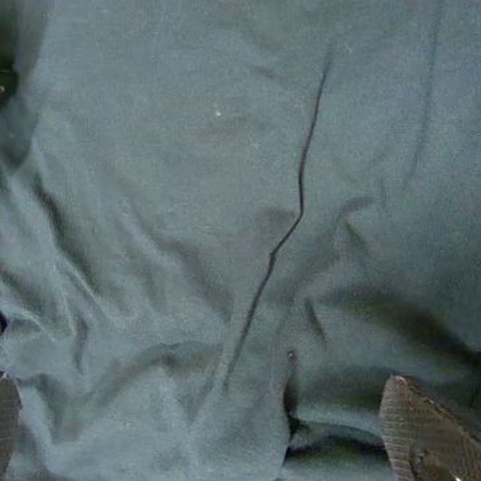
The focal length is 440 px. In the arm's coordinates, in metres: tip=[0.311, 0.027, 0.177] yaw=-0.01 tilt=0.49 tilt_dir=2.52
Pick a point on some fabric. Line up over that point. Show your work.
Fabric: pixel (307, 181)
Spot straight below the gripper: (325, 253)
Error right in the picture ≈ -0.012 m
Error up in the picture ≈ 0.044 m
Picture right, in the arm's axes = (cos(yaw), sin(yaw)) = (cos(-0.01), sin(-0.01)) = (1.000, -0.010)
Picture up, in the arm's axes = (-sin(yaw), cos(yaw)) = (0.010, 1.000)
Move = error right * picture right + error up * picture up = -0.012 * (1.000, -0.010) + 0.044 * (0.010, 1.000) = (-0.012, 0.044) m
Goal = tip + move = (0.311, 0.027) + (-0.012, 0.044) = (0.299, 0.071) m
Distance to move = sqrt((-0.012)^2 + 0.044^2) = 0.046 m
Lined up to begin with (within 0.02 m)? 0.046 >= 0.02, so no
